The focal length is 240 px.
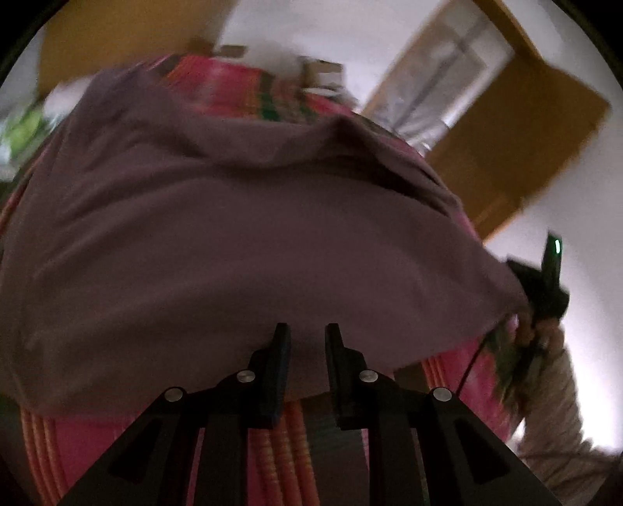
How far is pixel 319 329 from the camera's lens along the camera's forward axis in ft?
0.429

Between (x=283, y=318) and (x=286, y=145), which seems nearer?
(x=283, y=318)

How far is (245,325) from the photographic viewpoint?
11.5 centimetres

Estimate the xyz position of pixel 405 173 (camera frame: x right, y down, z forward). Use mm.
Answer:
(95, -95, 213)

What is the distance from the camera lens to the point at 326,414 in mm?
115

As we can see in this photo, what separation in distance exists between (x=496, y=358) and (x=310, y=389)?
0.898ft

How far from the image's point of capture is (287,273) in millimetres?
137

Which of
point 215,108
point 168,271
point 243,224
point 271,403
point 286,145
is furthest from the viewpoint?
point 215,108

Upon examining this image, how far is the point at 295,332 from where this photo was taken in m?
0.124

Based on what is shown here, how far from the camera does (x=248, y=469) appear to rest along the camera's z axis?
8.1cm

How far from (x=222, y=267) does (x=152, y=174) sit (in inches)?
3.35

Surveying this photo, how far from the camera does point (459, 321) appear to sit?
18.3cm

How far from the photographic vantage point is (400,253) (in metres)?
0.189

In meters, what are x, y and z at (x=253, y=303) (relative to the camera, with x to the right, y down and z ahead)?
(-0.029, 0.018, 0.121)

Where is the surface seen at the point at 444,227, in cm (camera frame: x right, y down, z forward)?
(13.6, -4.1, 21.3)

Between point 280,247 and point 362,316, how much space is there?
6.6cm

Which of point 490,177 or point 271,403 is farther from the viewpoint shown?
point 490,177

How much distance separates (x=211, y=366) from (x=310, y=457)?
0.071 meters

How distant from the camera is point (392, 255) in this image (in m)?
0.184

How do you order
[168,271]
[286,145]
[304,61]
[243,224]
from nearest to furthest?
[168,271] < [243,224] < [286,145] < [304,61]

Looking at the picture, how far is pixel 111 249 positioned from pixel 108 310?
3.6cm

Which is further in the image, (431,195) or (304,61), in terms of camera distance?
(304,61)

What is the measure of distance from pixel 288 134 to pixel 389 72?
1424mm
